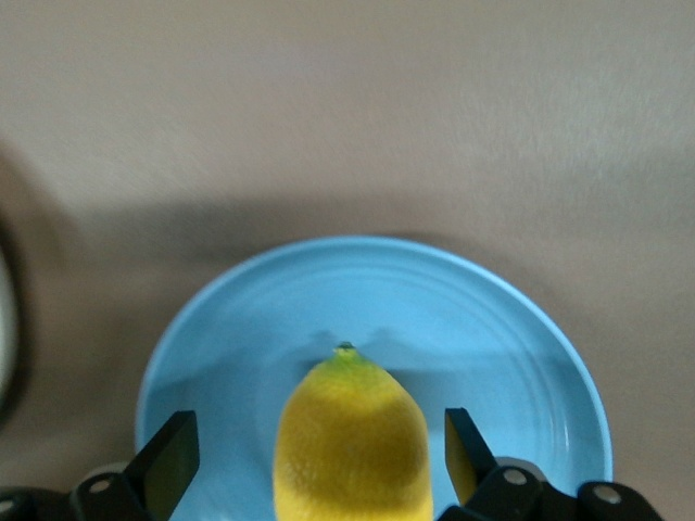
Question: How far does the blue round plate located at [510, 359] sit from the point at [9, 366]? A rough figure will do.
Answer: 25cm

Question: What depth does the camera see the blue round plate located at [510, 359] at? A rough figure will do.
Answer: 18cm

Question: Give me the range from the camera to the point at [113, 213]. A rough figure will do.
Answer: 20cm

Question: I'd like the distance from the camera to the point at [9, 366]. A rough figure will do.
Answer: 22cm

Question: What's the length of the vector from the point at [335, 386] to the point at [141, 267]? A rough figure will do.
Answer: 12cm

Question: For the point at [335, 386] and the point at [247, 170], which is farther from the camera?
Answer: the point at [247, 170]

Question: What depth would a depth sensor at the camera report for the point at [568, 399]? A rough figure will do.
Answer: 17cm

